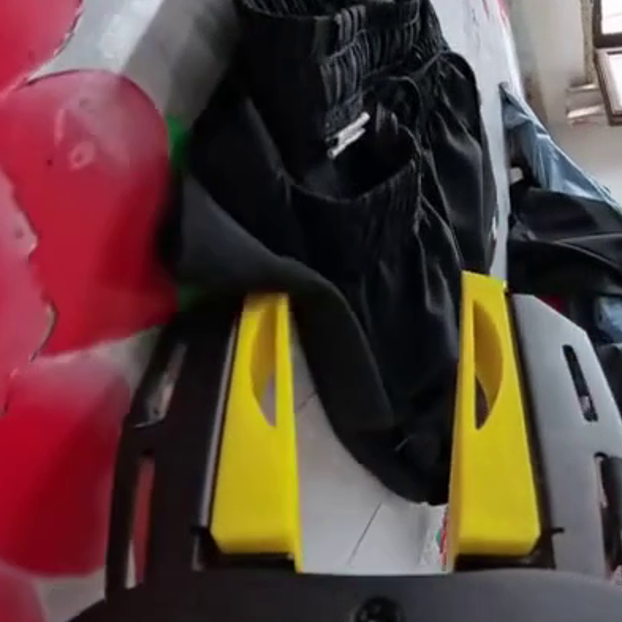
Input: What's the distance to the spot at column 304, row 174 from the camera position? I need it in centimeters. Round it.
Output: 16
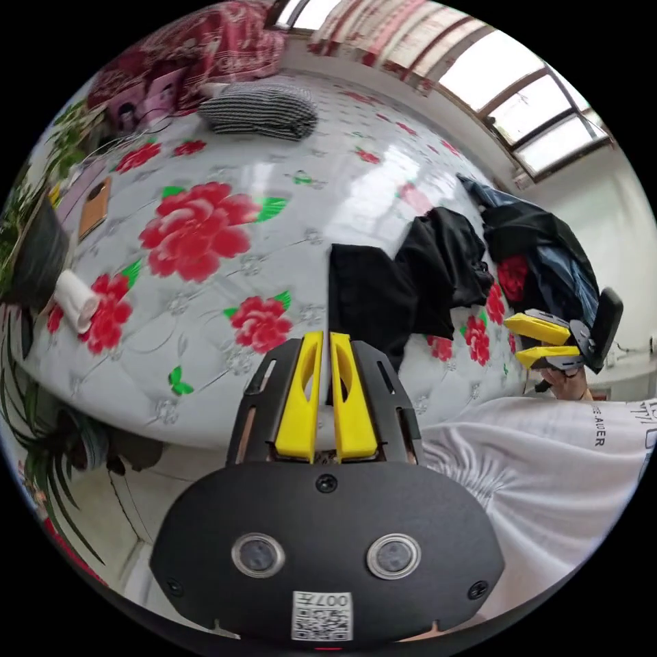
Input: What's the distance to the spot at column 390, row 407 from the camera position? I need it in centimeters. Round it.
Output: 7
